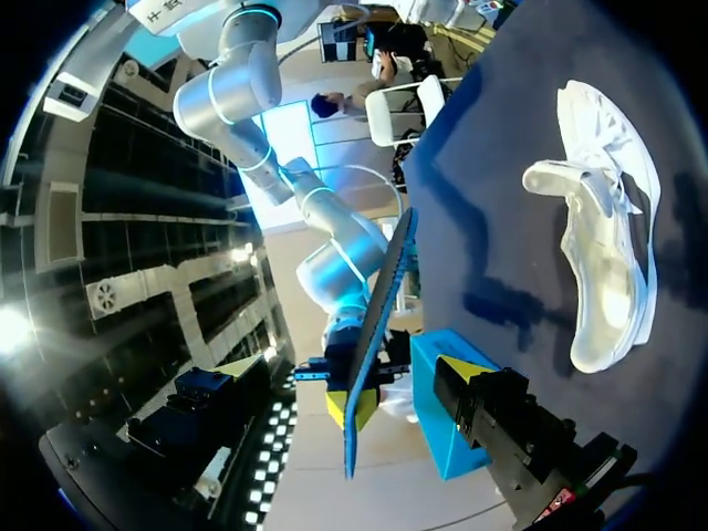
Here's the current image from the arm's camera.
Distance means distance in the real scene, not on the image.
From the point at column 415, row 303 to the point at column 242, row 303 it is 4.75 metres.
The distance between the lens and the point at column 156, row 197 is 2.95 metres.
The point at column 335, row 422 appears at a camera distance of 2.11 metres.
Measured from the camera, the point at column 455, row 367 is 0.09 metres away.
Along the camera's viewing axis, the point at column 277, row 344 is 6.31 metres out.
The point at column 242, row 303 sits 5.36 metres from the camera.
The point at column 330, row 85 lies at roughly 1.81 metres from the camera.
